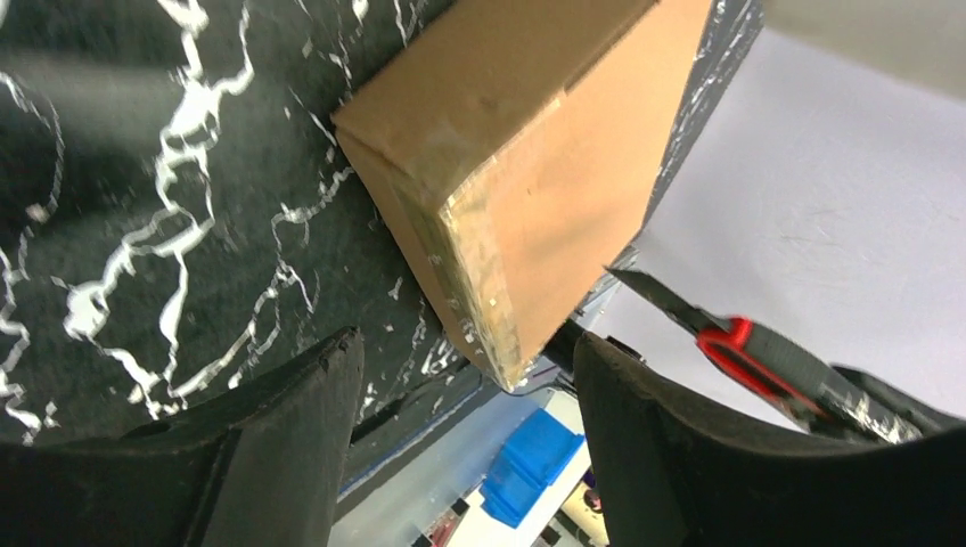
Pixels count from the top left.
Relative to where the hand is now, is the box located at (505, 131) left or right? Return JSON.

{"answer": "right"}

Say whether the arm needs to shift left or right to align with the red-and-black utility knife. Return JSON.

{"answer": "right"}

Please estimate how far the box located at (505, 131) lies ahead of the gripper tips along its pointing axis. [m] A rough figure will do. Return JSON.

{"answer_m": 0.06}

